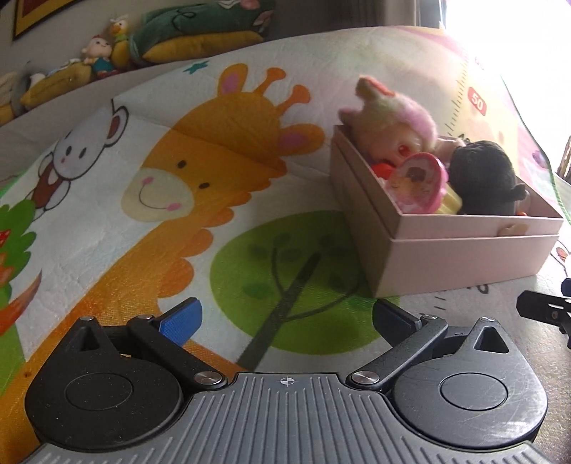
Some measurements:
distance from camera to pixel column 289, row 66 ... 12.5 inches
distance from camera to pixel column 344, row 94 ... 12.2 inches
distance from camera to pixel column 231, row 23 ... 26.1 inches
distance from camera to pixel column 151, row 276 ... 7.1 inches
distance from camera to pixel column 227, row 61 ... 13.4 inches
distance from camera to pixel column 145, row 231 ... 9.2 inches
